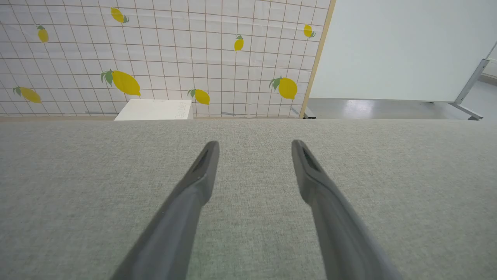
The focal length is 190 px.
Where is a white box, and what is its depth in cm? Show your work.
Position in the image: (155, 110)
Opposite edges: (121, 110), (191, 108)
Apparent size = sqrt((191 - 121)^2 + (110 - 108)^2) = 70 px
True size: about 23.2 cm
Distance from the camera = focal length * true size / apparent size = 190 * 23.2 / 70 = 63.0 cm
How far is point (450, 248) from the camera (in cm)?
11.7
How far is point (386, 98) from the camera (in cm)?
110.8
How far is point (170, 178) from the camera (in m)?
0.15
